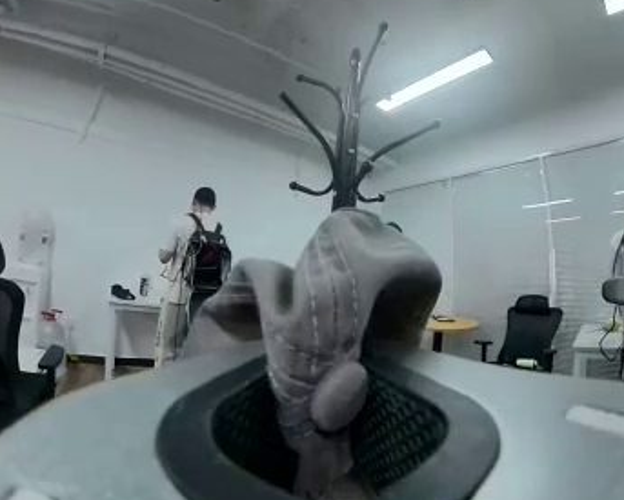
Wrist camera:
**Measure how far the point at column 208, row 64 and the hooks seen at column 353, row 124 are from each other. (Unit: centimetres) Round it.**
Around 293 centimetres

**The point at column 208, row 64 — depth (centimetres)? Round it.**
Around 254 centimetres

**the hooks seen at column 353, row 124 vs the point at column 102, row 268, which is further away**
The point at column 102, row 268

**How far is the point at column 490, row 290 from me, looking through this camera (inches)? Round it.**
Around 104 inches

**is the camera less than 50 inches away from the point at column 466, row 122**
No

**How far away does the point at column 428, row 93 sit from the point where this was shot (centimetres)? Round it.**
Around 309 centimetres

